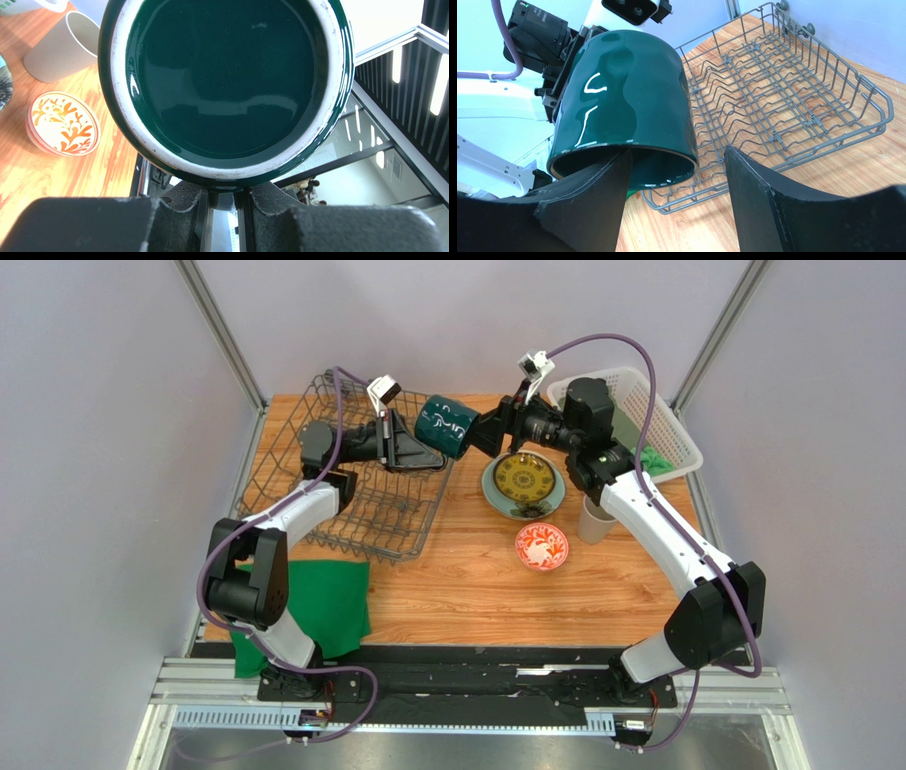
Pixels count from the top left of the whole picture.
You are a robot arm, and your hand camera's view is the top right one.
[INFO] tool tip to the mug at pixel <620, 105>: 5.2 cm.
